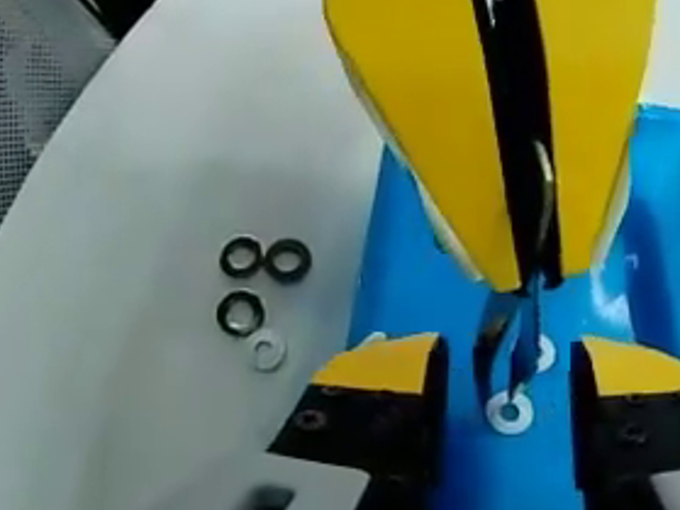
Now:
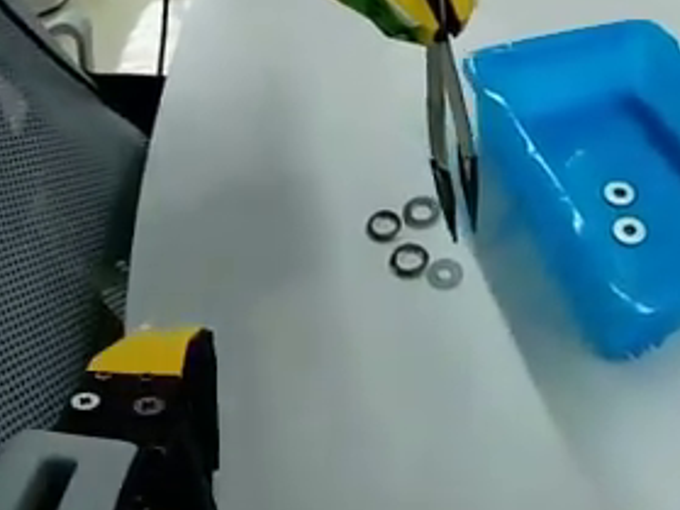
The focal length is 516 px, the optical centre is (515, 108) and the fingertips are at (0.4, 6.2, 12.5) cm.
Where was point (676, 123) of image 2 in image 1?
[674, 272]
